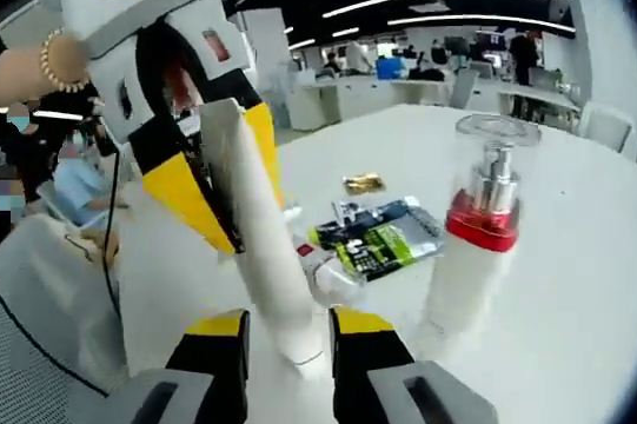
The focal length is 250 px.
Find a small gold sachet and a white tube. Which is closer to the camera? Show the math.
Small gold sachet: pixel (364, 183), depth ≈ 41.3 cm
White tube: pixel (258, 224), depth ≈ 9.3 cm
Compare the depths: 9.3 < 41.3
Answer: white tube
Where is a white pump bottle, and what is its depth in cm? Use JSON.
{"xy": [479, 236], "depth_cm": 8.2}
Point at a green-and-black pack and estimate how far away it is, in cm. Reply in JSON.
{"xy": [382, 236], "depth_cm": 28.0}
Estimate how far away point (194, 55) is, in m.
0.10
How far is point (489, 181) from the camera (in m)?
0.08
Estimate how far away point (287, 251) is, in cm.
10.0
